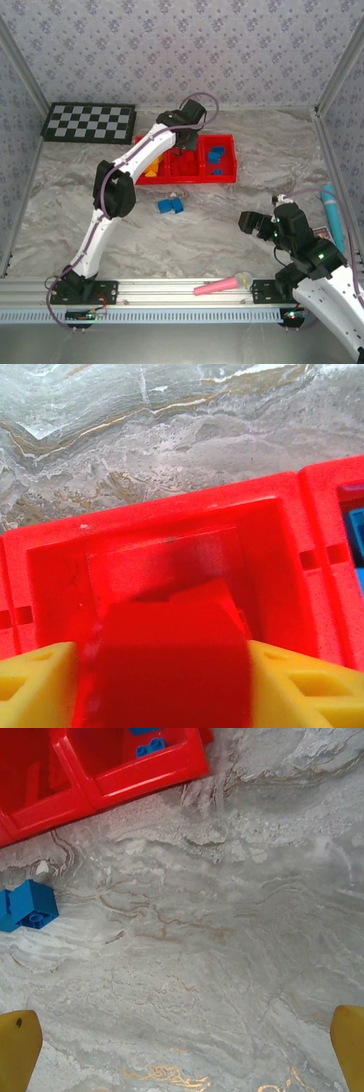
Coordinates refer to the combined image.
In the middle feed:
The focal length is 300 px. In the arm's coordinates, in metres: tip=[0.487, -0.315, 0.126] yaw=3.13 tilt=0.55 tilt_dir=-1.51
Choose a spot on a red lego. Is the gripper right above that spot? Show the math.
Red lego: at (168, 656)
Going straight down, the gripper lands at: (156, 658)
Gap right in the picture: about 0.004 m
Gap up in the picture: about 0.004 m
Picture right, in the arm's axes = (cos(yaw), sin(yaw)) = (cos(3.13), sin(3.13)) = (-1.000, 0.012)
Picture up, in the arm's axes = (-sin(yaw), cos(yaw)) = (-0.012, -1.000)
Move = gap right * picture right + gap up * picture up = 0.004 * (-1.000, 0.012) + 0.004 * (-0.012, -1.000) = (-0.004, -0.004) m
Goal = tip + move = (0.487, -0.315) + (-0.004, -0.004) = (0.483, -0.319) m
Distance to move = sqrt((-0.004)^2 + (-0.004)^2) = 0.006 m
Lined up (within 0.02 m)? 0.006 < 0.02, so yes
